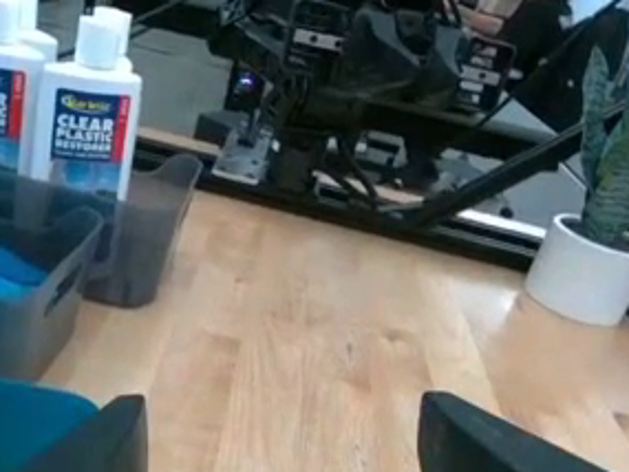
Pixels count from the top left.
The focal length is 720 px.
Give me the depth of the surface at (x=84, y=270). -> 42.8 cm
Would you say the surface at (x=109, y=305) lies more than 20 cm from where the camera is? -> yep
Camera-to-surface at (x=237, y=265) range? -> 61.4 cm
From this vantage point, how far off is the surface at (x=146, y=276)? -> 49.6 cm
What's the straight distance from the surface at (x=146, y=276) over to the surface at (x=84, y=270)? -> 7.1 cm
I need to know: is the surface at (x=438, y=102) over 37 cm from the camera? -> yep
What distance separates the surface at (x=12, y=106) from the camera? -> 46.3 cm
